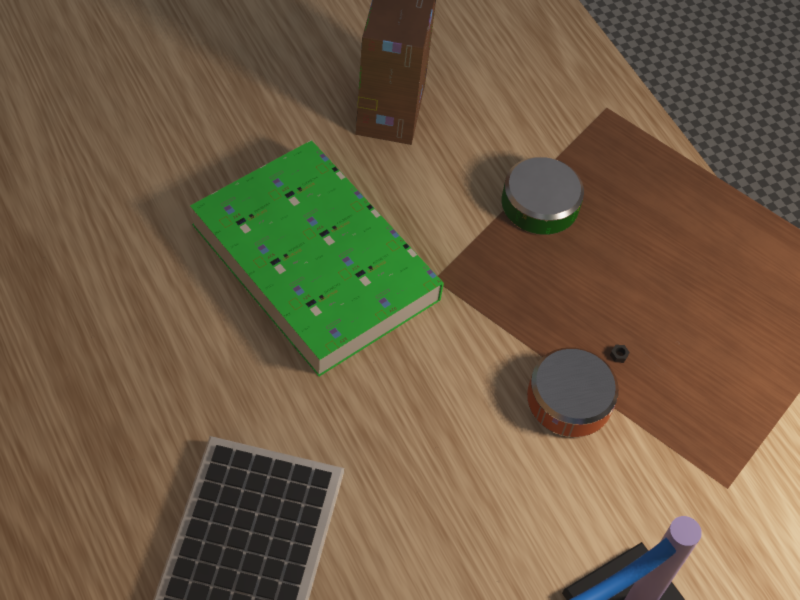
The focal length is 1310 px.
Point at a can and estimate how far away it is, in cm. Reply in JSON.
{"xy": [542, 195], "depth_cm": 138.0}
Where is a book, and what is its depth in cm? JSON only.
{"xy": [316, 256], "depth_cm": 131.9}
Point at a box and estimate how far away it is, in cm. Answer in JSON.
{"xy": [393, 68], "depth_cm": 135.4}
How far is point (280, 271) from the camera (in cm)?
130.6
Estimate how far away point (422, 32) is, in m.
1.334
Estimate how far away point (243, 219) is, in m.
1.337
